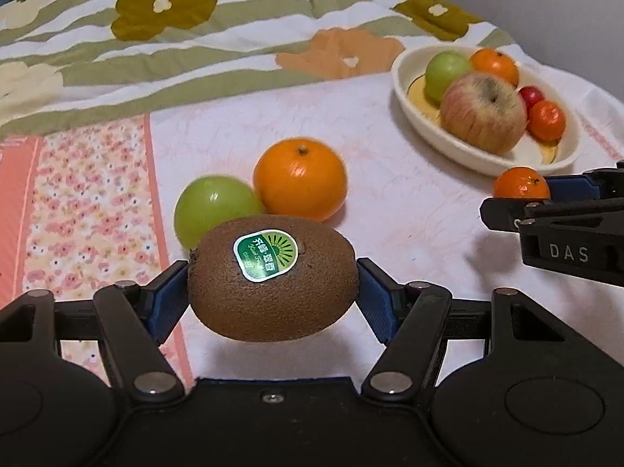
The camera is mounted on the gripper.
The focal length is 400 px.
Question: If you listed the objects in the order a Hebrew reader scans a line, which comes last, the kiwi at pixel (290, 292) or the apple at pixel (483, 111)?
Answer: The kiwi

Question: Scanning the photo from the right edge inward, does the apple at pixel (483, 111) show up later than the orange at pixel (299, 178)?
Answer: No

